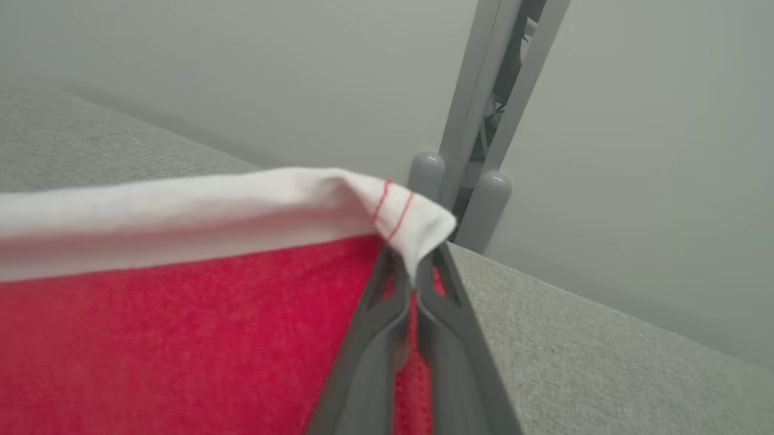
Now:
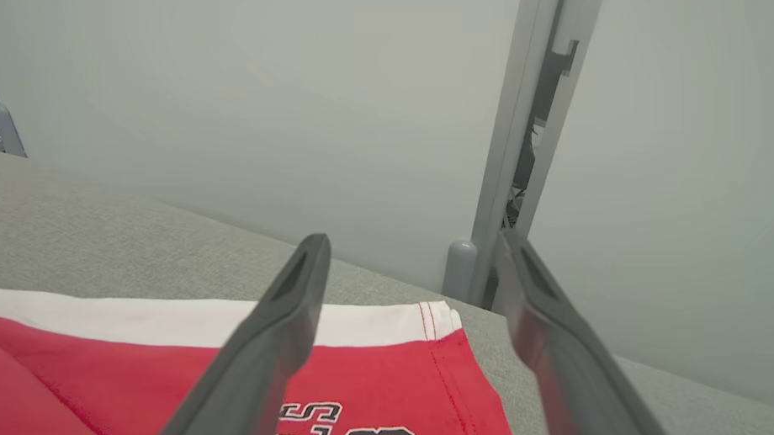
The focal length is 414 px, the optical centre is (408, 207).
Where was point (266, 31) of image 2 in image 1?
out of view
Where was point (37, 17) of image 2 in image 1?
out of view
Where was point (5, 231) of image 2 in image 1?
out of view
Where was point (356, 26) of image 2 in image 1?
out of view
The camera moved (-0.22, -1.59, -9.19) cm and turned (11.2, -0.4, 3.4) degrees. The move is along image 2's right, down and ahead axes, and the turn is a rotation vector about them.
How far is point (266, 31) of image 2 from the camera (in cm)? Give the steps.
Match in image 1: out of view, so can't triangulate
Depth by eye ≈ 50.5 cm
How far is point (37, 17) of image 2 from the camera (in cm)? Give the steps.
Match in image 1: out of view, so can't triangulate
Depth by eye ≈ 63.6 cm
